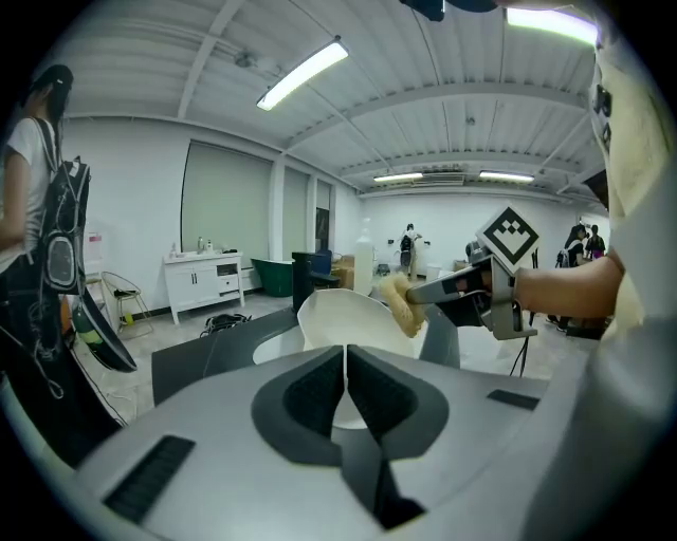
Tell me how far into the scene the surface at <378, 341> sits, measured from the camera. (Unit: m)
0.44 m
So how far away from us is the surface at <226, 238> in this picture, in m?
2.38 m
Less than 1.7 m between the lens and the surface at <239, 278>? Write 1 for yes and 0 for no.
0
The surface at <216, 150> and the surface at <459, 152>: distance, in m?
4.44 m
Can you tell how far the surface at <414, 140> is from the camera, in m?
2.31 m
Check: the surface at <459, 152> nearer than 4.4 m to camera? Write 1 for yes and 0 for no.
1
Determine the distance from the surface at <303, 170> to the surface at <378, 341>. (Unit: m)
3.97 m
